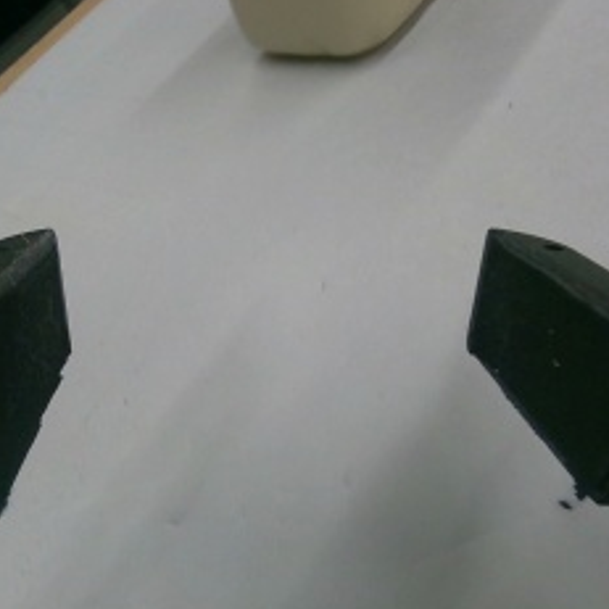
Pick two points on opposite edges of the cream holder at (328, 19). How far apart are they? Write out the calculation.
Physical size ≈ 7.2 cm
Edges: (238, 22), (407, 22)
Size in the image = 407 − 238 = 169 px
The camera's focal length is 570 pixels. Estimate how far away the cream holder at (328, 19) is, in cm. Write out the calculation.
Distance = focal length × physical size ÷ size in the image = 570 × 7.2 ÷ 169 = 24.3 cm
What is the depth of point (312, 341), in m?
0.164
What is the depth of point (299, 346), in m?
0.165
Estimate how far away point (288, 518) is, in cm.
13.6
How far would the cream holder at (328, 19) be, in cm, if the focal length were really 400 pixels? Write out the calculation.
Distance = focal length × physical size ÷ size in the image = 400 × 7.2 ÷ 169 = 17.0 cm
